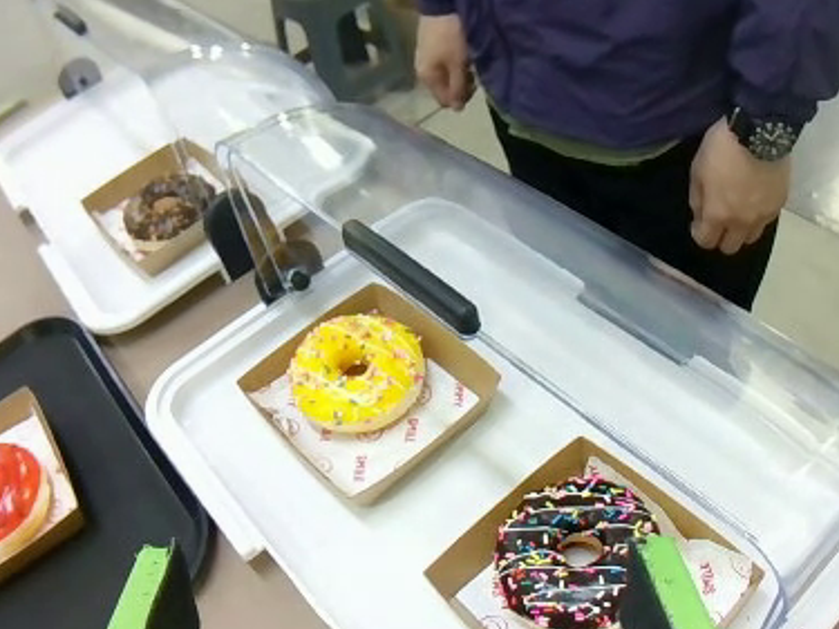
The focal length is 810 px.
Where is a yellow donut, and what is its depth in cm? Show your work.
Position in the image: (356, 370)
Endpoints: (289, 374), (423, 374)
Size in pixels = 423 - 289 = 134 px
Actual size ≈ 9.3 cm
Depth = focal length × actual size / size in pixels = 810 × 9.3 / 134 = 56.2 cm
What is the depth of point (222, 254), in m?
0.66
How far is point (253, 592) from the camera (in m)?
0.48
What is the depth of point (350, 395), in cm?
53.4
